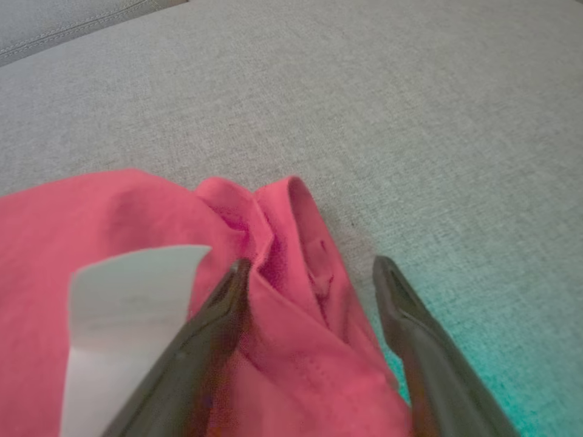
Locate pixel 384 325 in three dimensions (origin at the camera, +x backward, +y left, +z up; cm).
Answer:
(-8.4, -2.7, -3.1)

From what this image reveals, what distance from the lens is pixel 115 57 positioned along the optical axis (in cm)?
21.0

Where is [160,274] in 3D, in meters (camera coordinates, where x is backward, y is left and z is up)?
(-0.101, 0.044, -0.019)

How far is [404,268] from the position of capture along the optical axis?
10.2 centimetres

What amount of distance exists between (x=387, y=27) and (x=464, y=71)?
6.2cm

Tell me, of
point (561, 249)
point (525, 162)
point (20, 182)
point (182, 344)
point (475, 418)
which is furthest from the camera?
point (20, 182)

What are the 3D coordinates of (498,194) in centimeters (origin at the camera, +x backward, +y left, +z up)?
(-11.4, -8.2, 1.0)

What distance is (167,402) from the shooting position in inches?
2.30

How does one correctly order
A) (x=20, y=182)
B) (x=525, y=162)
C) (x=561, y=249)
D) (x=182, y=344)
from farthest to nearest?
(x=20, y=182)
(x=525, y=162)
(x=561, y=249)
(x=182, y=344)

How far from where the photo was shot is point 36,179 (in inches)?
5.69

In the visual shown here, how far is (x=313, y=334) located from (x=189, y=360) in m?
0.033

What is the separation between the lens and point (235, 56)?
188 millimetres

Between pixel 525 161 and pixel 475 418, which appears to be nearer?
pixel 475 418

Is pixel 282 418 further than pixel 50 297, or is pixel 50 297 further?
pixel 50 297

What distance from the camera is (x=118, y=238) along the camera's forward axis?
0.352 ft

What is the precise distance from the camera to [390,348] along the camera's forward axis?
81mm

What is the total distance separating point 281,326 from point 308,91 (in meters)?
0.123

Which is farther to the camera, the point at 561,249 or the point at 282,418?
the point at 561,249

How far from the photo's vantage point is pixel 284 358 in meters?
0.085

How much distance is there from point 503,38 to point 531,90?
0.051 m

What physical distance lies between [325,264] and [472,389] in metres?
0.054

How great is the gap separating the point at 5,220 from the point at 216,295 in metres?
0.098

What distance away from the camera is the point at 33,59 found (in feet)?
0.795
